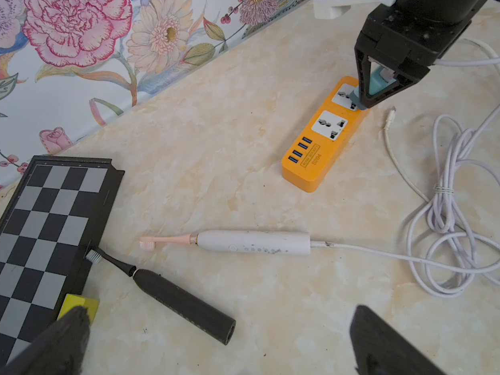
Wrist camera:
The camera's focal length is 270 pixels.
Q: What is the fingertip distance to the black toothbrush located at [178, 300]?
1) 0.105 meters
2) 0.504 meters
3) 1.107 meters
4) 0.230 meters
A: 4) 0.230 meters
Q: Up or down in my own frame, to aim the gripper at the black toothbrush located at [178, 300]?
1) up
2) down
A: 2) down
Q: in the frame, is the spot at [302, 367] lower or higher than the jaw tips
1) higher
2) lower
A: 2) lower
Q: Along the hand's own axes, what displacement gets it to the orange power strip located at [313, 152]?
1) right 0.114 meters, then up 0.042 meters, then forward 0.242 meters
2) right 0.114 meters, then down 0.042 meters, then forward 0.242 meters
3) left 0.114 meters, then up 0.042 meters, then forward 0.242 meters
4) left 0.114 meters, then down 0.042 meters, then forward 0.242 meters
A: 2) right 0.114 meters, then down 0.042 meters, then forward 0.242 meters
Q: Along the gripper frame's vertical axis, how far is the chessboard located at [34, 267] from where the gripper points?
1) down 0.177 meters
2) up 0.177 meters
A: 1) down 0.177 meters
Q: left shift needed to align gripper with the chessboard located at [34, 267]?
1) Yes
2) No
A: 1) Yes
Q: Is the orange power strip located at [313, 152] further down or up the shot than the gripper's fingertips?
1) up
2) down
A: 1) up
